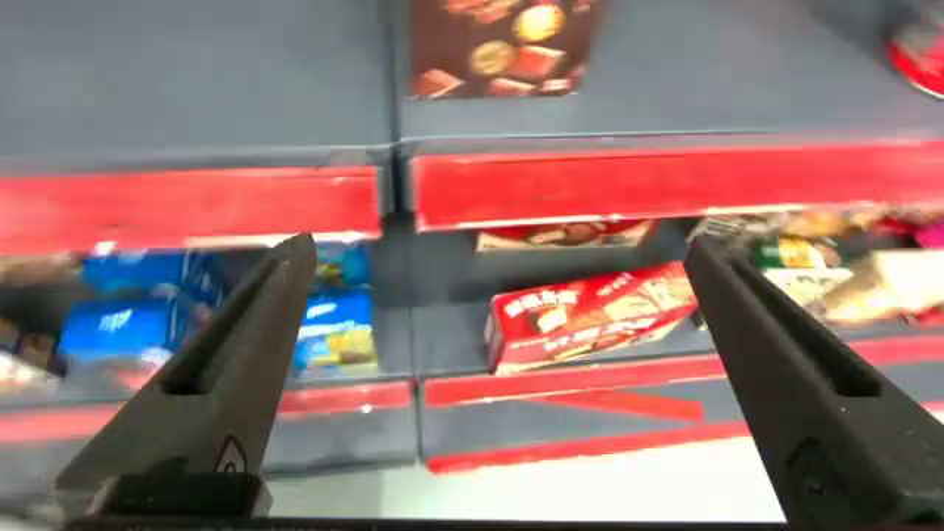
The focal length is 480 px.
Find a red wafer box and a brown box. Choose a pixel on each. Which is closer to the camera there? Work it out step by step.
Red wafer box: at (555, 323), depth ≈ 53.0 cm
Brown box: at (496, 49), depth ≈ 23.1 cm
Compare the depths: 23.1 < 53.0
Answer: brown box
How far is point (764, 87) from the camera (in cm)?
27.9
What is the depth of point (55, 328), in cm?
57.6
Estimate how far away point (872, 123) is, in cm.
27.2
